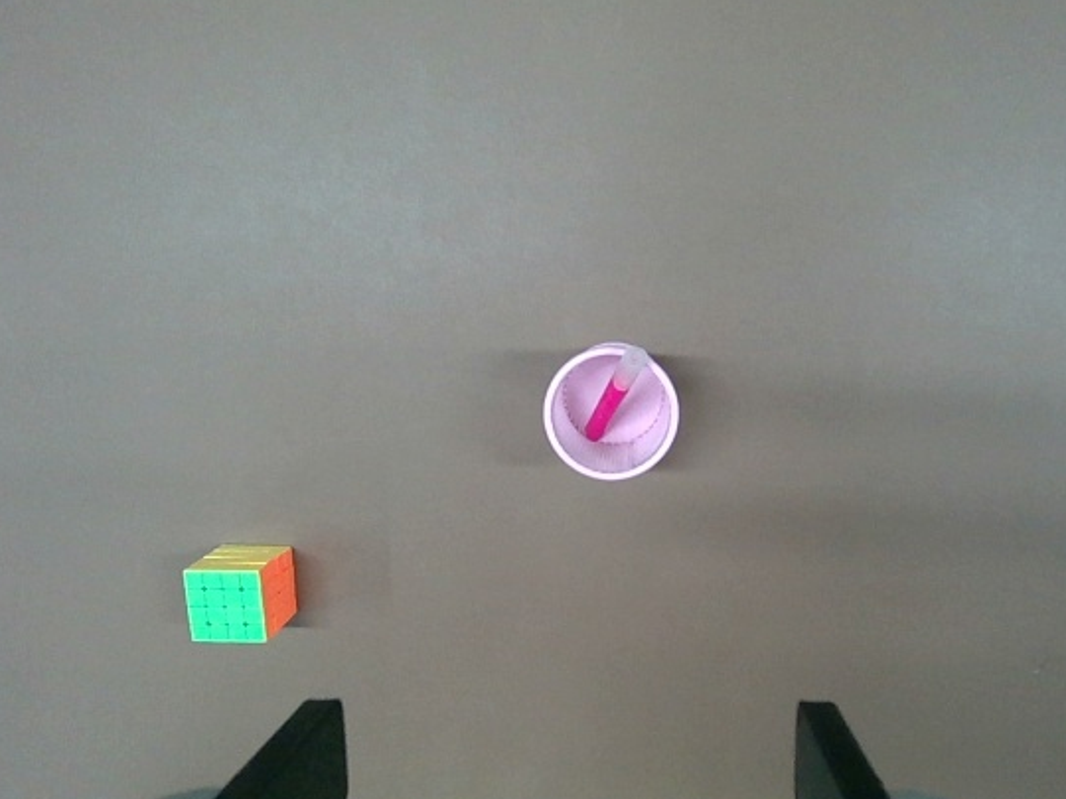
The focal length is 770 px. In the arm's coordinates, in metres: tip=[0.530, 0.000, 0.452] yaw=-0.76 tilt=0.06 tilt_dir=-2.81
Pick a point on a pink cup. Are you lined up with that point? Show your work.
Pink cup: at (654, 440)
Spot straight below the gripper: (621, 471)
Offset right in the image ≈ 0.023 m
Offset up in the image ≈ 0.016 m
Image right, in the arm's axes = (cos(yaw), sin(yaw)) = (cos(-0.76), sin(-0.76)) = (0.725, -0.689)
Image up, in the arm's axes = (-sin(yaw), cos(yaw)) = (0.689, 0.725)
Move = offset right × image right + offset up × image up = 0.023 × (0.725, -0.689) + 0.016 × (0.689, 0.725) = (0.028, -0.004) m
Target = tip + move = (0.530, 0.000) + (0.028, -0.004) = (0.558, -0.004) m
Distance to move = √(0.028² + (-0.004)²) = 0.028 m
Lined up (within 0.02 m)? 0.028 ≥ 0.02, so no
